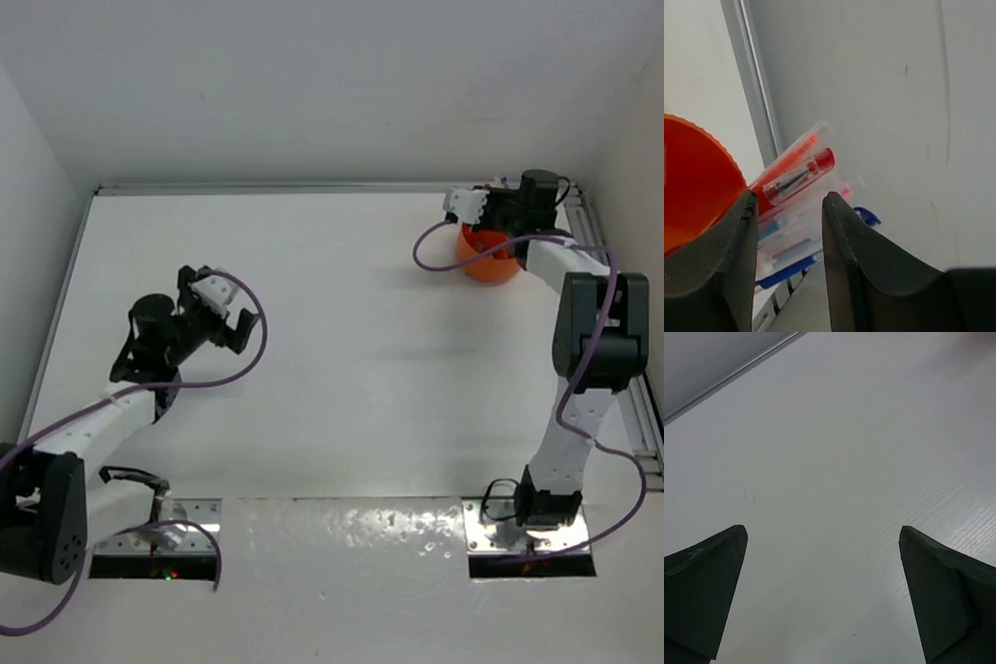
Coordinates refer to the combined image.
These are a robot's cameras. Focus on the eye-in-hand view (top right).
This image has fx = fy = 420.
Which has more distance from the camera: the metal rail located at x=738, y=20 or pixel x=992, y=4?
The metal rail located at x=738, y=20

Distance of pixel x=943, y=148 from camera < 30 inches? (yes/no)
Yes

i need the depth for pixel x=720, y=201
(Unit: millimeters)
188 millimeters

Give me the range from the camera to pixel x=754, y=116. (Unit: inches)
14.8 inches

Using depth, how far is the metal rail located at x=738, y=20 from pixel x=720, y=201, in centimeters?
21.5 centimeters

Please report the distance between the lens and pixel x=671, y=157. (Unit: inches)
7.8 inches

